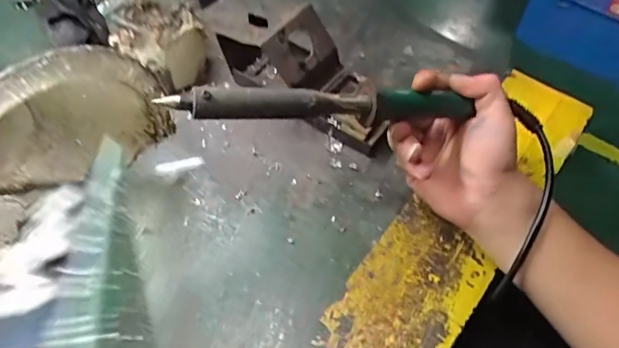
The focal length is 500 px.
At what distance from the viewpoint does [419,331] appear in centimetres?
36.8

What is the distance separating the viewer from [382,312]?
14.88 inches

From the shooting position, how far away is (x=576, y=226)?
37.5 centimetres

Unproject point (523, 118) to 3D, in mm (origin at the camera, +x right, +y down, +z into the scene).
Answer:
(170, -44, 394)

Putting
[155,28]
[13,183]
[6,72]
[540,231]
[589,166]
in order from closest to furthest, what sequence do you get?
1. [6,72]
2. [540,231]
3. [13,183]
4. [155,28]
5. [589,166]

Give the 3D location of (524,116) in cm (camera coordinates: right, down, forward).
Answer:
(17.1, -4.6, 39.2)

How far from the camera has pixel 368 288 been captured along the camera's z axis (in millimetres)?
389

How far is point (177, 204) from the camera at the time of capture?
423 mm

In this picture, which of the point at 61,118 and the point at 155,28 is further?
the point at 155,28

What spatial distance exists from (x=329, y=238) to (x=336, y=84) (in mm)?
163

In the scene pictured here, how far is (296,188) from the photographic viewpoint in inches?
17.14

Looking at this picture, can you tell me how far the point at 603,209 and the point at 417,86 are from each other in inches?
45.02

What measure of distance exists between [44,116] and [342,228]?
262 millimetres

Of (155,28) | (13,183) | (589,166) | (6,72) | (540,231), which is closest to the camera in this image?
(6,72)

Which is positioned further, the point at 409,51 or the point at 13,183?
the point at 409,51

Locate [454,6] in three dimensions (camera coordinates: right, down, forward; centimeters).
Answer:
(48.5, -55.9, 165.5)

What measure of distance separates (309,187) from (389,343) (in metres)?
0.147

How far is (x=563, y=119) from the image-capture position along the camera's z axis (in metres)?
0.523

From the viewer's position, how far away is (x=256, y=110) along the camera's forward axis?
1.067 feet

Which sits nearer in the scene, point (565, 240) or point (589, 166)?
point (565, 240)

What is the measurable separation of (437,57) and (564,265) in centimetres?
25.8

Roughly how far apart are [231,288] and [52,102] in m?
0.206

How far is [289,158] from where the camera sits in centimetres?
45.1
